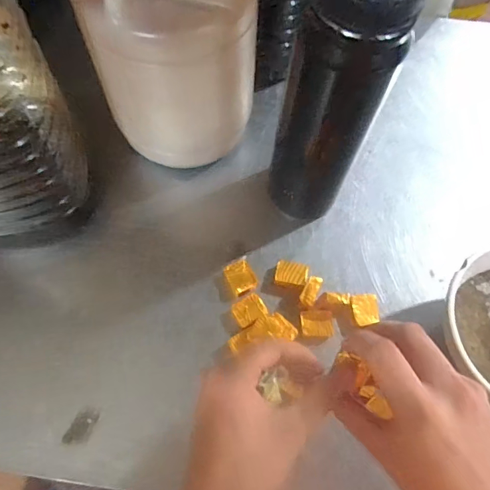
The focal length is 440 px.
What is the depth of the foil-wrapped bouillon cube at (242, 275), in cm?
43.3
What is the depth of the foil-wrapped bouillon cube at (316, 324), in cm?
41.3
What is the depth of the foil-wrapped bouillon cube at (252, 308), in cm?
41.8
